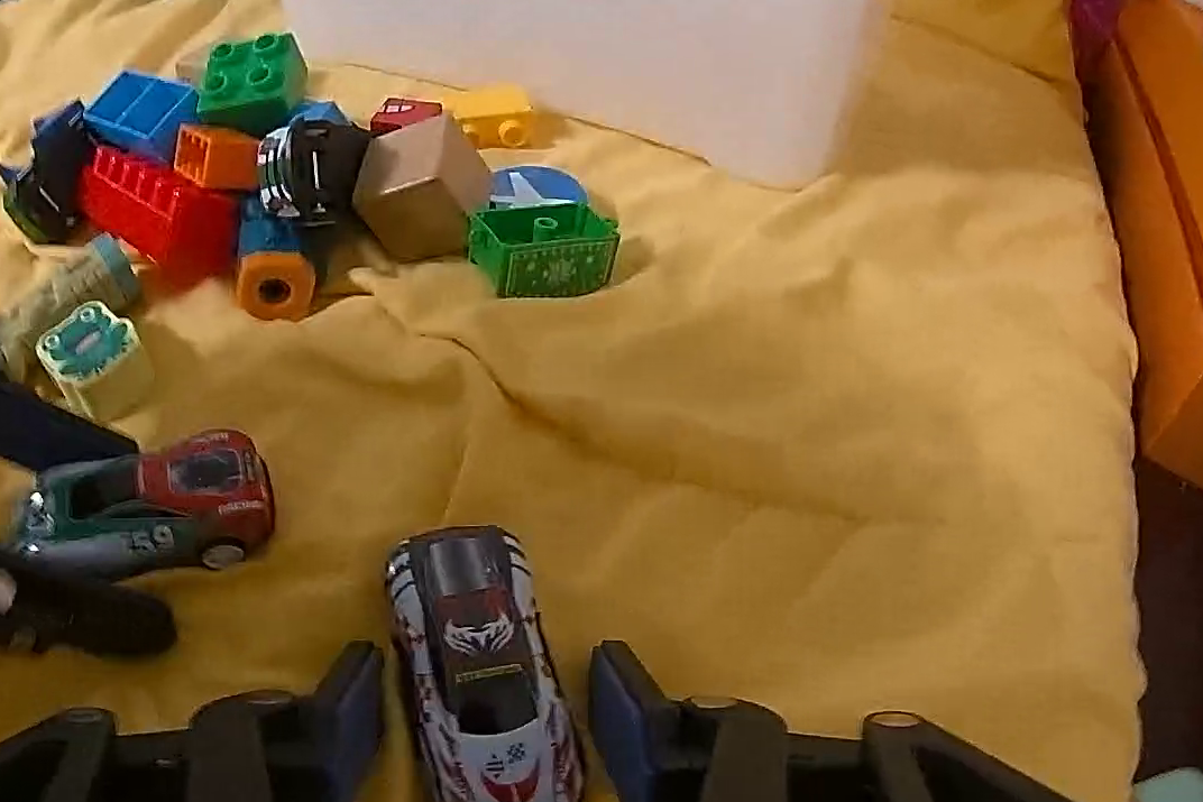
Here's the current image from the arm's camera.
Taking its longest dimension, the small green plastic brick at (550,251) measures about 4.0 cm.
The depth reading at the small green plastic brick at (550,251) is 21.2 cm.
